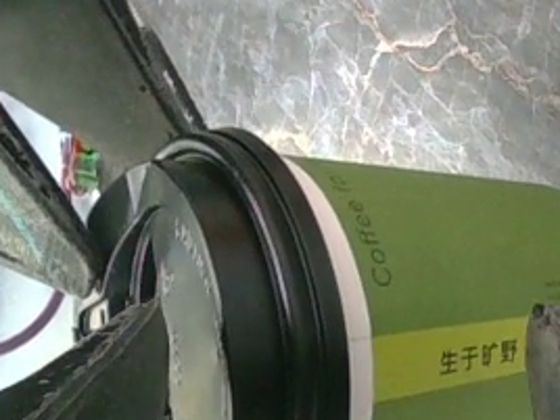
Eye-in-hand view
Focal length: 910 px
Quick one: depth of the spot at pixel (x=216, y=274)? 153 millimeters
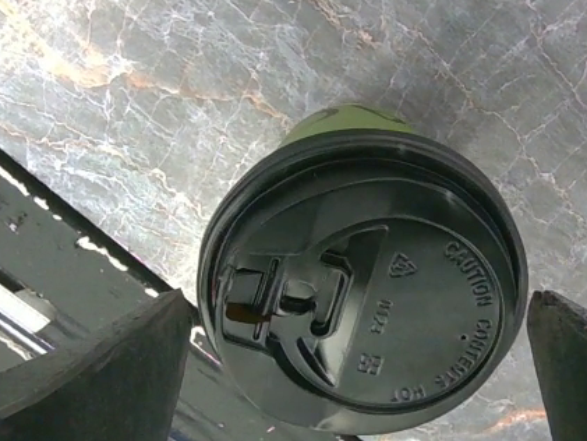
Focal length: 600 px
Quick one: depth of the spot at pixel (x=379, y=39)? 240 millimeters
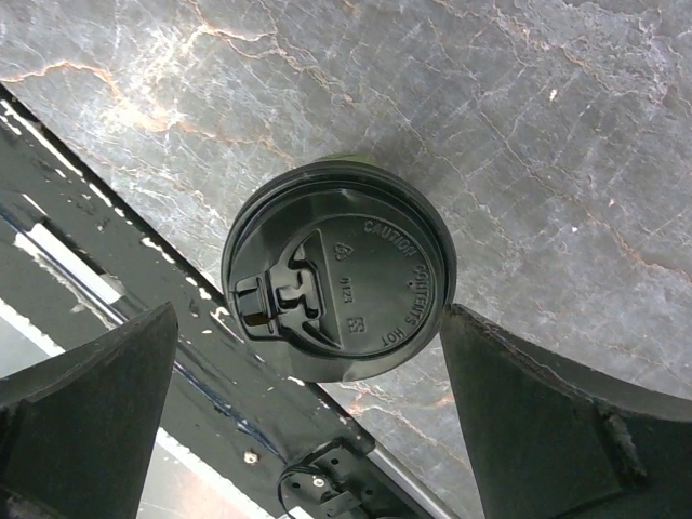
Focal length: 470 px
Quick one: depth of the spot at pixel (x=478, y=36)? 245 millimeters
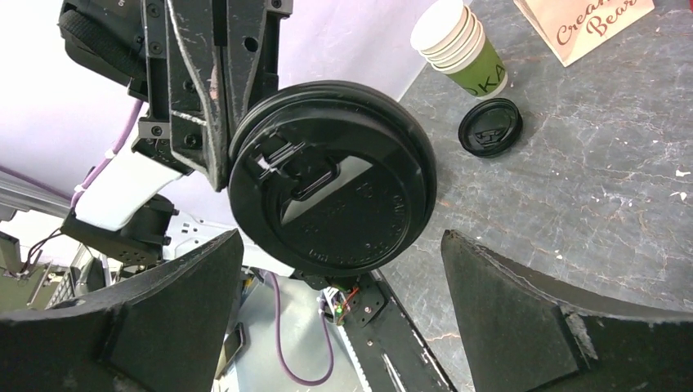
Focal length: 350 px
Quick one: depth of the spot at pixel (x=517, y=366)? 85 millimeters
